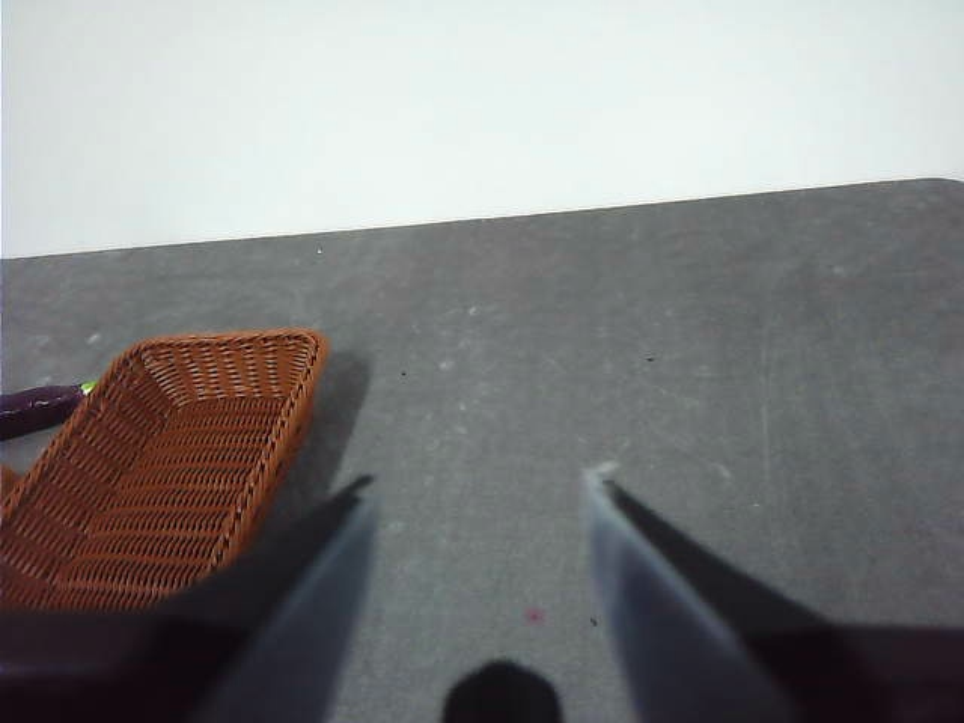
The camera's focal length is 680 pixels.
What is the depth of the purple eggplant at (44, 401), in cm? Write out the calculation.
Physical size: about 3.4 cm
Opposite edges: (42, 388), (50, 424)
Size in pixels = sqrt((50 - 42)^2 + (424 - 388)^2) = 37 px
Depth = focal length * physical size / size in pixels = 680 * 3.4 / 37 = 62.5 cm
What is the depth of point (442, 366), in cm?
61.9
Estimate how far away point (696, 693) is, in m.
0.086
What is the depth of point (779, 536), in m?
0.442
